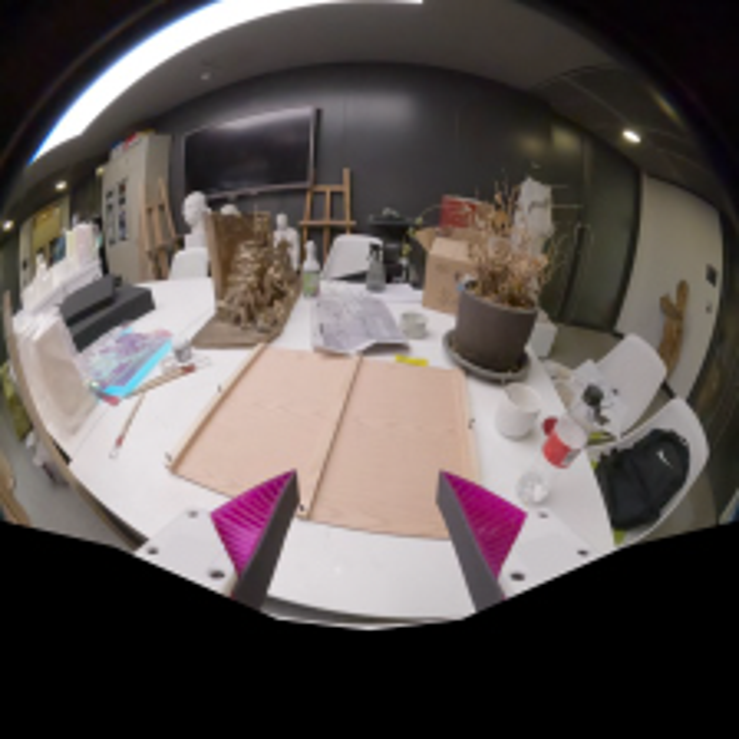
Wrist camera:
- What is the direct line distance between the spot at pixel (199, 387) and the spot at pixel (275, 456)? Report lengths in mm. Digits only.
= 312
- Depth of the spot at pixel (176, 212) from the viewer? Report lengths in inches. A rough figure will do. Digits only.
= 88
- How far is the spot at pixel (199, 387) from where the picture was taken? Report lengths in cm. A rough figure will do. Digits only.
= 63
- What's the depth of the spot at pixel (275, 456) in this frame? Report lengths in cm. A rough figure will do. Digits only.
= 48
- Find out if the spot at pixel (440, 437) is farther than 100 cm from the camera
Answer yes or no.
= no
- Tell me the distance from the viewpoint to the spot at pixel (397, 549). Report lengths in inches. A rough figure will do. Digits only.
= 14
